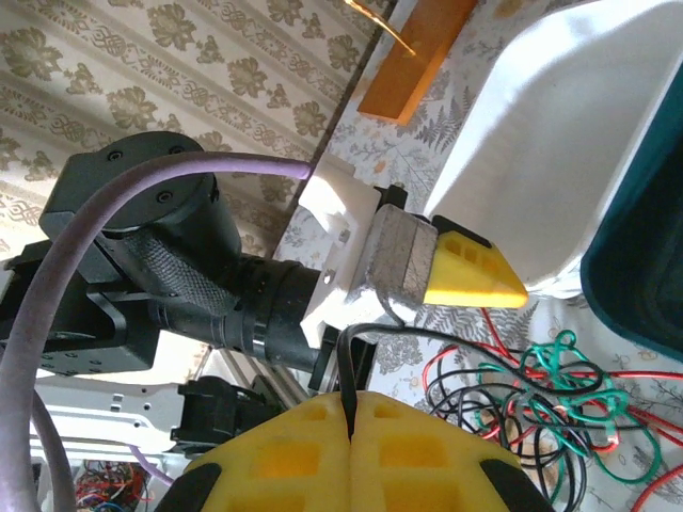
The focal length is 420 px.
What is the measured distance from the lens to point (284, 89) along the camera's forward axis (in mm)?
751

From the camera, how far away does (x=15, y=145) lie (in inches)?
22.75

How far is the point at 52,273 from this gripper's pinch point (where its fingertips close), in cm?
8.3

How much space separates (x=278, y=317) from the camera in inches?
8.35

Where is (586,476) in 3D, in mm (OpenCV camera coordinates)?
(161, 147, 274)

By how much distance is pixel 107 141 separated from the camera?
633mm

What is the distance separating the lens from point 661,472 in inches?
9.89

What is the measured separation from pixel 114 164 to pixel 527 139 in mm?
372

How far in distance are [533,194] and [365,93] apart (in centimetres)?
40.7

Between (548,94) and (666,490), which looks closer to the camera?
(666,490)

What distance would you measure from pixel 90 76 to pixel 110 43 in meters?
0.06

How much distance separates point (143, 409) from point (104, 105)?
1.503ft

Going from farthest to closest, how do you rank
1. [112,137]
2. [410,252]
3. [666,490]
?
[112,137], [666,490], [410,252]

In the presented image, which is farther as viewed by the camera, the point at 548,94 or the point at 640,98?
the point at 548,94

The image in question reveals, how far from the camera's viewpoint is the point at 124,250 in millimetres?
164

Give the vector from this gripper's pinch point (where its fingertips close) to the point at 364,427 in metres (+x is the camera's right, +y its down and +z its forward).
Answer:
(0.002, -0.005, -0.020)

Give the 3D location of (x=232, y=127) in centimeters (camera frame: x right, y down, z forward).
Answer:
(-19.6, -22.3, 72.3)

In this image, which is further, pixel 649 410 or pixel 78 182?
pixel 649 410

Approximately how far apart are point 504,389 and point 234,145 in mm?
595

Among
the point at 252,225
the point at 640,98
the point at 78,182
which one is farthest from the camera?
the point at 252,225

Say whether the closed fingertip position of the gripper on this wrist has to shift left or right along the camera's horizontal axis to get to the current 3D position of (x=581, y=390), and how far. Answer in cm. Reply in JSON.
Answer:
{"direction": "right", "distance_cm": 15.5}

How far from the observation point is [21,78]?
1.846ft

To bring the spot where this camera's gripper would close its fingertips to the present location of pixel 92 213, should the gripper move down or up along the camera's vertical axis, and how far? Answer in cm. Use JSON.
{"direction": "up", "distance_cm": 4.7}

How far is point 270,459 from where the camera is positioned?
0.07 meters

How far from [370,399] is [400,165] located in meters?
0.50

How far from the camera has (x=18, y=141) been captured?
0.58m

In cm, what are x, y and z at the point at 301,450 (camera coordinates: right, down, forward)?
(-0.7, 3.4, 7.2)
